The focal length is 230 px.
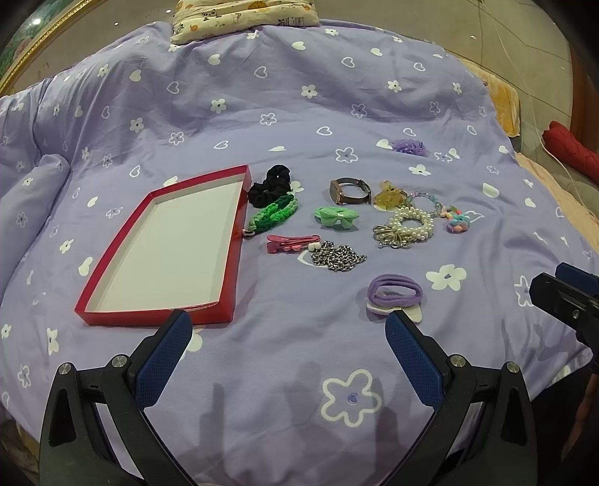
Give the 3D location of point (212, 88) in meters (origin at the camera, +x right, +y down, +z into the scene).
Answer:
(-0.208, -0.426, 0.494)

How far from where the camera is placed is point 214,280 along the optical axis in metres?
0.229

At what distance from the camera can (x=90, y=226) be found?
36.2 centimetres

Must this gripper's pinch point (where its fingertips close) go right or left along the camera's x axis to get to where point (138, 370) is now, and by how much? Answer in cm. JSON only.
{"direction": "left", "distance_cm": 5.2}

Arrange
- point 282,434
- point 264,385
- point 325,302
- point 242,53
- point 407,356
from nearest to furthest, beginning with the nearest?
point 407,356, point 282,434, point 264,385, point 325,302, point 242,53

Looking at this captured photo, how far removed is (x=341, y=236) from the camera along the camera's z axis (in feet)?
0.879

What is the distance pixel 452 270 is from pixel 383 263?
0.247ft

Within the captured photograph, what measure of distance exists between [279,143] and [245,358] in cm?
44.3

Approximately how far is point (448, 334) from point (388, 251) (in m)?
0.116

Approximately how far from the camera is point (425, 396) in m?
0.062

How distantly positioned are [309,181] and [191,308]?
27.2cm

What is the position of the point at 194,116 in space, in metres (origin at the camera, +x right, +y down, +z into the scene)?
(-0.251, -0.344, 0.505)

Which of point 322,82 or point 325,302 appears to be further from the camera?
point 322,82

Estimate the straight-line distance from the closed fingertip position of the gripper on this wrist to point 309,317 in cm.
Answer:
5.8

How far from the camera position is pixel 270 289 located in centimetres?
21.4

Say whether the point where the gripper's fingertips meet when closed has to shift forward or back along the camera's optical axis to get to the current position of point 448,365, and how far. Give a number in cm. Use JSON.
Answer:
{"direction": "back", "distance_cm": 6.9}

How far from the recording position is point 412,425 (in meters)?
0.105

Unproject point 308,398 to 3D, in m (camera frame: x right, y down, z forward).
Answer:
(0.013, 0.105, 0.133)

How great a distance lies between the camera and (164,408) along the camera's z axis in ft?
0.405

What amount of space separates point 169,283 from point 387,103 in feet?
2.148

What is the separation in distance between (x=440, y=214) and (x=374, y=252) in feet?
0.440

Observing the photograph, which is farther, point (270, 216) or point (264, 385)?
point (270, 216)

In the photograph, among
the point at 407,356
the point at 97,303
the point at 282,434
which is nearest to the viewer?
the point at 407,356

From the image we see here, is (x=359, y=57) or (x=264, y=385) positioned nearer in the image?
(x=264, y=385)

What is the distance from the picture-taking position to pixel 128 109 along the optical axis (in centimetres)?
44.8

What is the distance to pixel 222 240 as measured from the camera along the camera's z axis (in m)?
0.279

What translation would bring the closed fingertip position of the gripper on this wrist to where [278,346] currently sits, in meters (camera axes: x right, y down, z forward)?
(-0.007, 0.041, 0.032)
